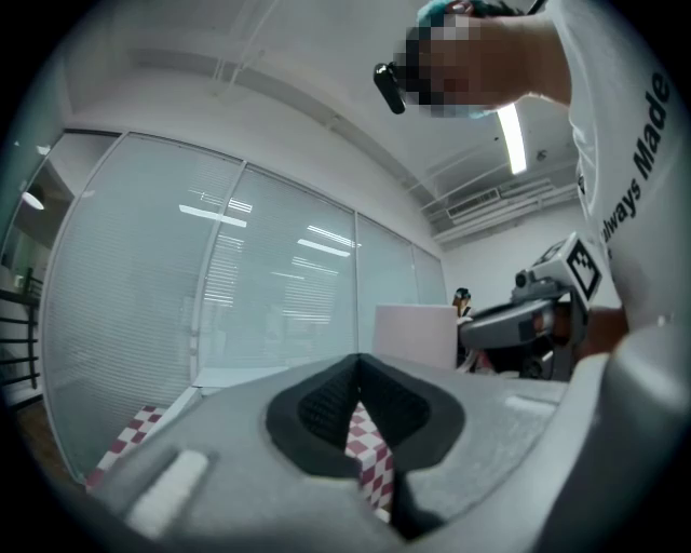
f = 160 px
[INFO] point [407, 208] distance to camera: 2.6 metres
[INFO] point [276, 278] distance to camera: 1.1 metres
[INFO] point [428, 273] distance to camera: 2.6 metres
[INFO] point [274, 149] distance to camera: 1.3 metres
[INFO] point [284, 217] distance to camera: 1.2 metres
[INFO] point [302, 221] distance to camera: 1.3 metres
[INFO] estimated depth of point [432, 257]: 2.9 metres
